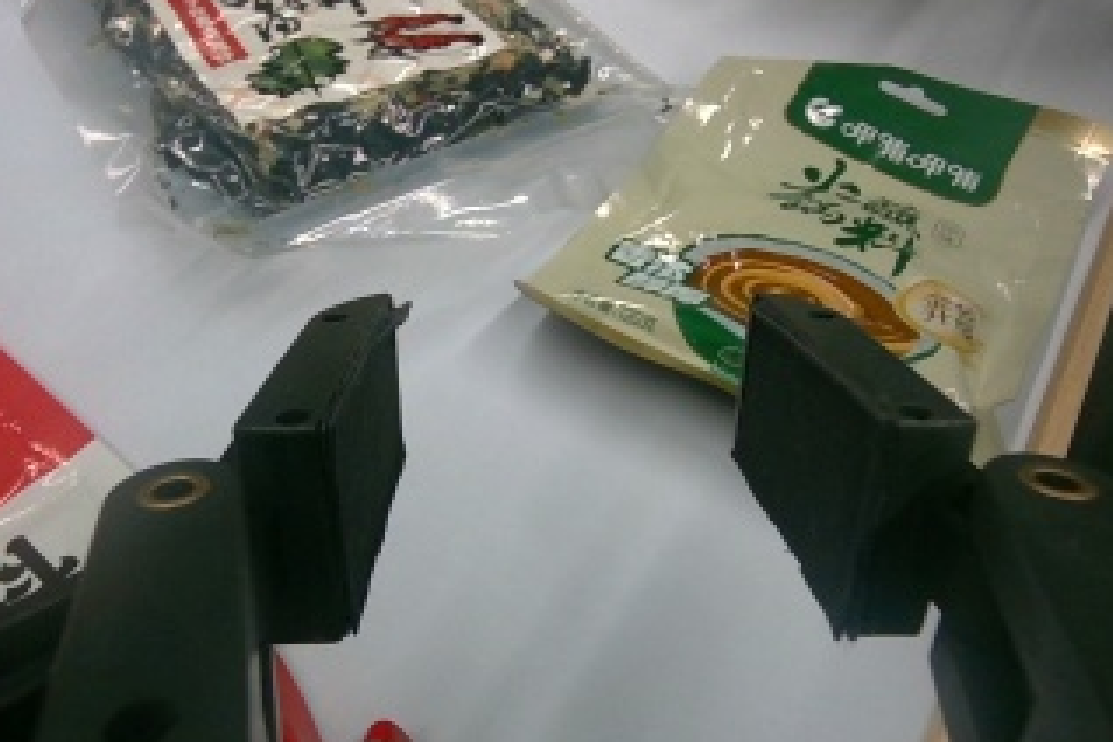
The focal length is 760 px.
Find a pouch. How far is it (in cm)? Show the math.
Position in the image: (834, 215)
Endpoints: (628, 178), (1057, 294)
Span in pixels = √((1057 - 628)² + (294 - 178)²) = 444 px
Physical span ≈ 13.5 cm
Depth = focal length · physical span / span in pixels = 760 · 13.5 / 444 = 23.1 cm
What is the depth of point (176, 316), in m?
0.206
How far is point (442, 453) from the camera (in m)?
0.188
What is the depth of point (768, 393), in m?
0.103
